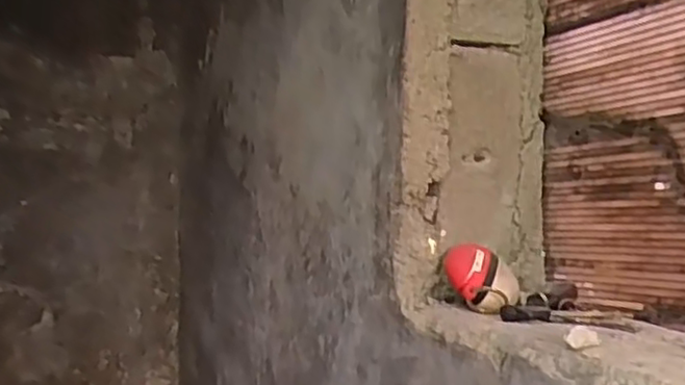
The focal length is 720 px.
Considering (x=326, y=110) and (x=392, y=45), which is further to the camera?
(x=326, y=110)

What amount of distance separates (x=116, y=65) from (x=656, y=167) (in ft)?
3.706

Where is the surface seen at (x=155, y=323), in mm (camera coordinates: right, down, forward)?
(-369, 258, 1416)

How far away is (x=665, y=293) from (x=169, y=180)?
1.104 meters

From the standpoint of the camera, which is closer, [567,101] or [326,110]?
[567,101]

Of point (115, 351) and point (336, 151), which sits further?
point (115, 351)

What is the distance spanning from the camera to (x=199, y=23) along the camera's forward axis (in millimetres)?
1289

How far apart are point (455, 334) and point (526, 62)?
0.244 metres

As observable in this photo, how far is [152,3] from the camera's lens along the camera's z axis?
143.2 cm

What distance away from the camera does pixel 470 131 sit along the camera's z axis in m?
0.576

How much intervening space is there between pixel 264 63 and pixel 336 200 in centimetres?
29.2

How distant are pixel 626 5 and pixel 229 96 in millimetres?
644

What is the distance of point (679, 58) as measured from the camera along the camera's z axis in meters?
0.496

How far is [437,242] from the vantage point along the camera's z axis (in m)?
0.566

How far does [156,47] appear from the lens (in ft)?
4.639

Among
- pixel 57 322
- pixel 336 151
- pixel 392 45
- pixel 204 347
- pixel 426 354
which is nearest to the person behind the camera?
pixel 426 354

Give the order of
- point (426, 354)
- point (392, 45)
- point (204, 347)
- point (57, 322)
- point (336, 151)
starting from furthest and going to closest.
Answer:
point (57, 322), point (204, 347), point (336, 151), point (392, 45), point (426, 354)

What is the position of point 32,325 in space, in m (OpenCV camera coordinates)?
(-0.580, 0.248, 1.341)

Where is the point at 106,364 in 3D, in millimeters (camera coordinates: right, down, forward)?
(-453, 331, 1376)

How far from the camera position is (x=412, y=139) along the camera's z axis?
1.794ft

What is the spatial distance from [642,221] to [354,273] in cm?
24.2

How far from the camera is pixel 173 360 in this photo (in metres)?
1.397

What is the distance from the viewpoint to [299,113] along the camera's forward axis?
768mm
